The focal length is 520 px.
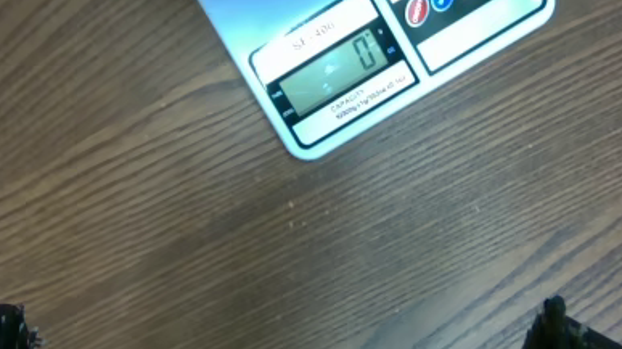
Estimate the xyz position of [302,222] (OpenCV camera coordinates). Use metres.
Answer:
(-0.005, 0.026, 0.283)

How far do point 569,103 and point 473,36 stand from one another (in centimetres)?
6.5

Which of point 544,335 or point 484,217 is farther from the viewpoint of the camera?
point 484,217

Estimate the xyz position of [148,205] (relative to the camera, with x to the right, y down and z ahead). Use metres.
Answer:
(-0.089, 0.017, 0.283)

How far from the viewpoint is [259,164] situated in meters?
0.280

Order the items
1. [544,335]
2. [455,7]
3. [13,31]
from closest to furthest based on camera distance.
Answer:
[544,335] < [455,7] < [13,31]

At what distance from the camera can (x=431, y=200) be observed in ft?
0.921

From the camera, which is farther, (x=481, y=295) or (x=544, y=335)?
(x=481, y=295)

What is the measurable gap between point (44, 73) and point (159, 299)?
0.140m

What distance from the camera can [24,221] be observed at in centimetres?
28.5

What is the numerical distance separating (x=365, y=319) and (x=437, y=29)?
0.509ft

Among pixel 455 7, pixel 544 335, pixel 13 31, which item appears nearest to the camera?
pixel 544 335

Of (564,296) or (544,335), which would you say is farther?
(564,296)

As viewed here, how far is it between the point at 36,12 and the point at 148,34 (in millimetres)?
65

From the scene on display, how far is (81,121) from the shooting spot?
0.918ft

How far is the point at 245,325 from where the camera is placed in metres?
0.288

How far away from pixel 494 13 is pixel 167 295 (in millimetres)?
224

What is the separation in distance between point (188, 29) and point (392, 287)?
0.176 meters

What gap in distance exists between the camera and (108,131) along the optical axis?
0.919 feet

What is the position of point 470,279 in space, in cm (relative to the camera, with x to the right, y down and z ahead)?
(8.4, 5.5, 28.4)

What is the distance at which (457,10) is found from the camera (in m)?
0.256

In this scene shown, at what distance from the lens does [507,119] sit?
0.909ft

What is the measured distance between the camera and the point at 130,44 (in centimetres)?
27.6
